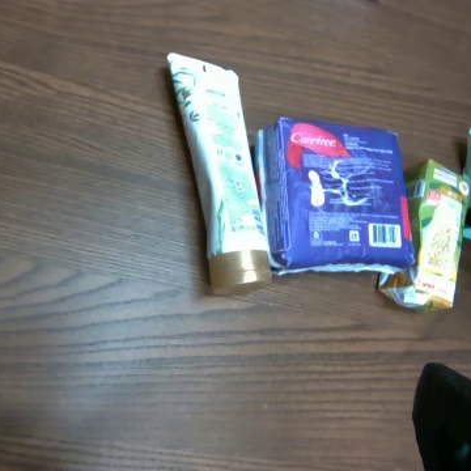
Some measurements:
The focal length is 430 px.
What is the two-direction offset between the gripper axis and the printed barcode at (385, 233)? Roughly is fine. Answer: right: 0.17 m / down: 0.08 m
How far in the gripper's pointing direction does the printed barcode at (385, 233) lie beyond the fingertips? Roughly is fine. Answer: 0.25 m
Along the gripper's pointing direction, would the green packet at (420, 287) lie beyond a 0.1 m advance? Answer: yes
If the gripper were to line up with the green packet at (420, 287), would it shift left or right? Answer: right
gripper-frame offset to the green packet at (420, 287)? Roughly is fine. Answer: right: 0.21 m / down: 0.13 m / forward: 0.24 m
